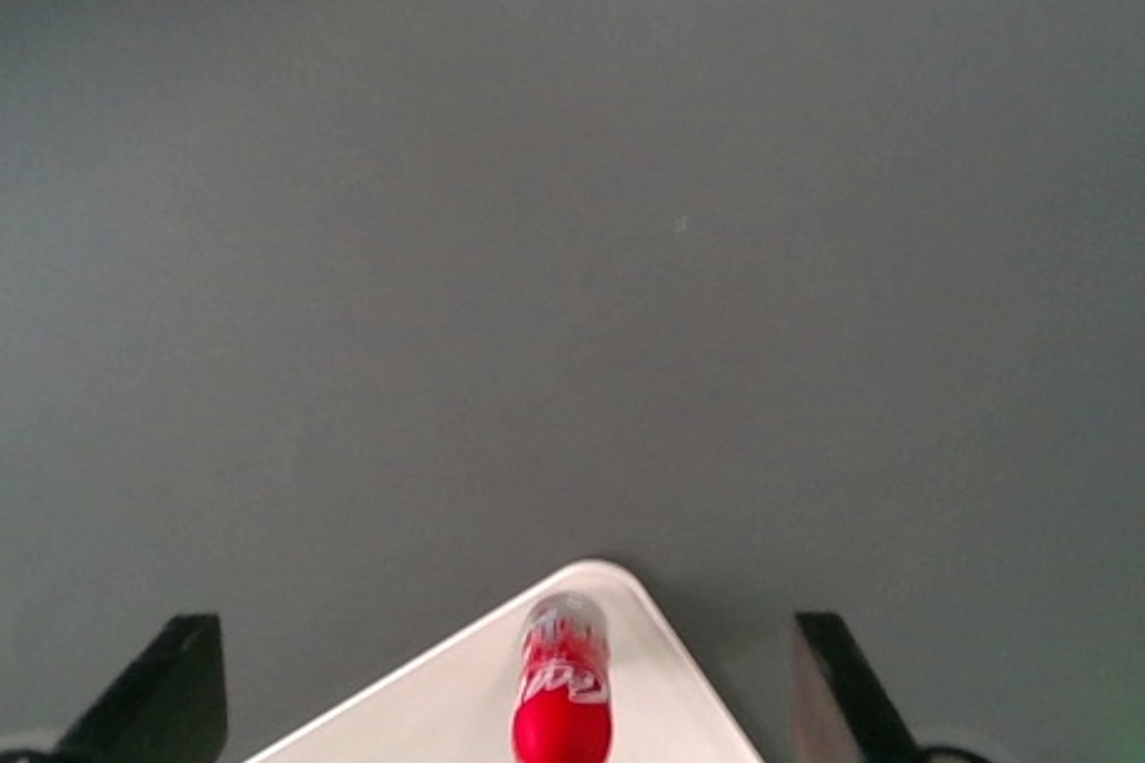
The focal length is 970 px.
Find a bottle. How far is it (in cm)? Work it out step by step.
Position in the image: (560, 721)
Edges: (512, 731), (612, 731)
Span in pixels = 612 - 512 = 100 px
Physical span ≈ 4.7 cm
Distance from the camera = focal length * physical span / span in pixels = 970 * 4.7 / 100 = 45.6 cm
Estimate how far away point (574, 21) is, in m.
0.518
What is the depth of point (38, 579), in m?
0.565
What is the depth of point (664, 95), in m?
0.524
